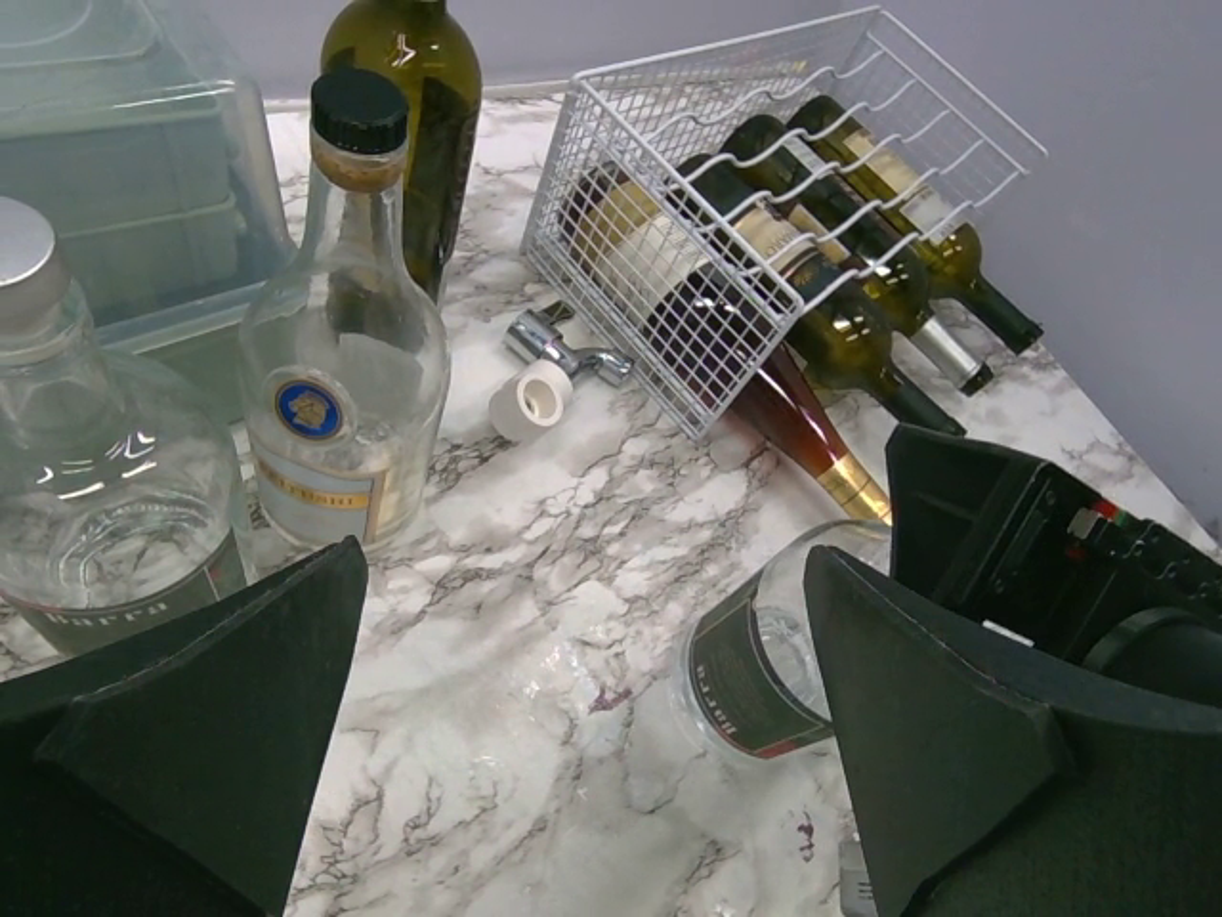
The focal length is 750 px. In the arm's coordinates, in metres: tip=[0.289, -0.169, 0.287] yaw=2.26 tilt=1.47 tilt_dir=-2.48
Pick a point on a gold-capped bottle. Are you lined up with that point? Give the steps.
Gold-capped bottle: pixel (405, 39)
Going straight down, the gripper lands at: (434, 803)
Error right in the picture ≈ -0.073 m
Error up in the picture ≈ 0.267 m
Picture right, in the arm's axes = (cos(yaw), sin(yaw)) = (cos(2.26), sin(2.26)) = (-0.636, 0.772)
Picture up, in the arm's axes = (-sin(yaw), cos(yaw)) = (-0.772, -0.636)
Move = error right × picture right + error up × picture up = -0.073 × (-0.636, 0.772) + 0.267 × (-0.772, -0.636) = (-0.160, -0.226) m
New position = tip + move = (0.289, -0.169) + (-0.160, -0.226) = (0.129, -0.395) m
Length of the move = √((-0.160)² + (-0.226)²) = 0.277 m
Lined up (within 0.02 m)? 0.277 ≥ 0.02, so no
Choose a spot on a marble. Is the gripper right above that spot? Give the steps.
Marble: pixel (516, 772)
Going straight down, the gripper lands at: (434, 803)
Error right in the picture ≈ 0.040 m
Error up in the picture ≈ 0.017 m
Picture right, in the arm's axes = (cos(yaw), sin(yaw)) = (cos(2.26), sin(2.26)) = (-0.636, 0.772)
Picture up, in the arm's axes = (-sin(yaw), cos(yaw)) = (-0.772, -0.636)
Move = error right × picture right + error up × picture up = 0.040 × (-0.636, 0.772) + 0.017 × (-0.772, -0.636) = (-0.039, 0.020) m
New position = tip + move = (0.289, -0.169) + (-0.039, 0.020) = (0.250, -0.149) m
Length of the move = √((-0.039)² + 0.020²) = 0.044 m
Lined up (within 0.02 m)? 0.044 ≥ 0.02, so no
